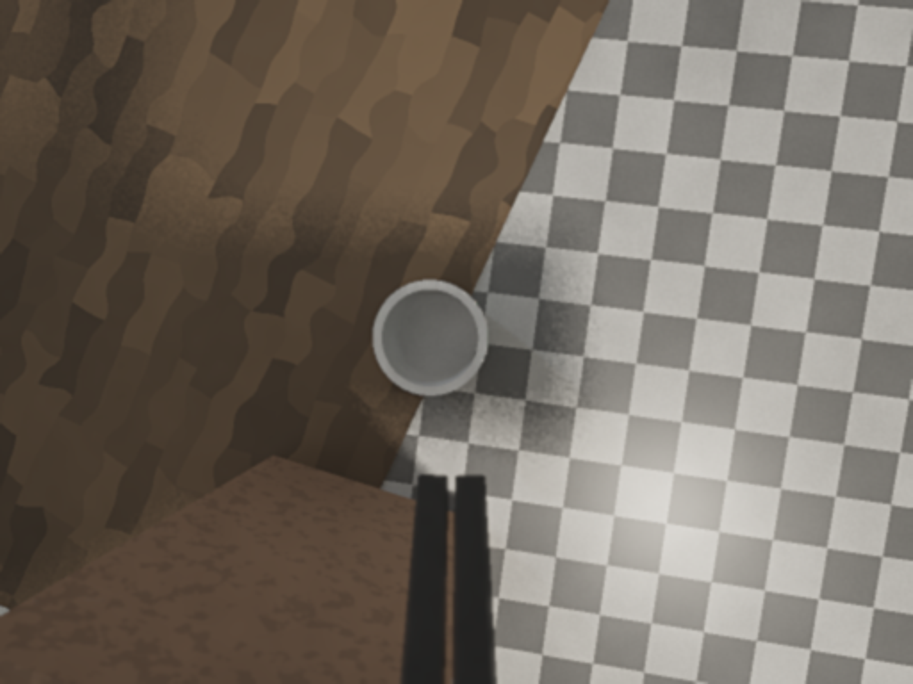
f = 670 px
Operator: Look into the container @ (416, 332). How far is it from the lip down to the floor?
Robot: Approximately 0.021 meters.
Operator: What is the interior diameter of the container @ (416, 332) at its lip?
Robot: Approximately 0.028 meters.
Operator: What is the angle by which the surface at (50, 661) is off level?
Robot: Approximately 90 deg.
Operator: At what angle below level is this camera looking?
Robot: Approximately 84 deg.
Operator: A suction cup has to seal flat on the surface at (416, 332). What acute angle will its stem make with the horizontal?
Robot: Approximately 90 deg.
